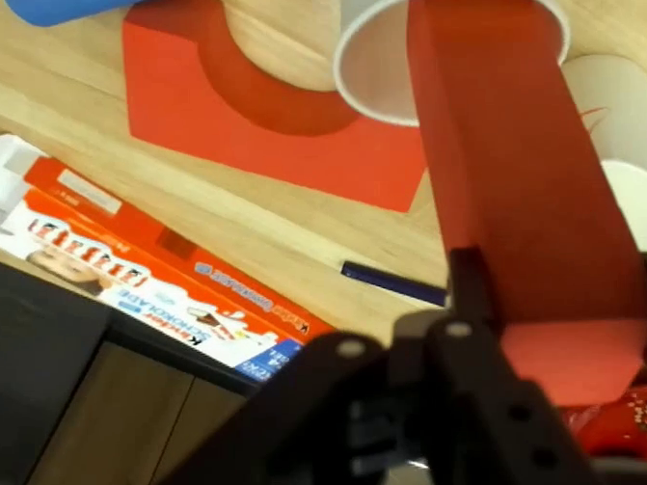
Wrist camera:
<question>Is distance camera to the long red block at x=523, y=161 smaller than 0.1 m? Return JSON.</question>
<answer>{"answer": false}</answer>
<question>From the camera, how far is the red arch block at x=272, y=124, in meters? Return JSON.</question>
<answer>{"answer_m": 0.355}</answer>
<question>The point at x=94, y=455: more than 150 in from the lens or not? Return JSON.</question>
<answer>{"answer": false}</answer>
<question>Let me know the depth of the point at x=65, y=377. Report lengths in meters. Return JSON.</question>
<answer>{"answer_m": 2.660}</answer>
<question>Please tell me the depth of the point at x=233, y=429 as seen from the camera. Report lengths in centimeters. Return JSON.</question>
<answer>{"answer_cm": 10.2}</answer>
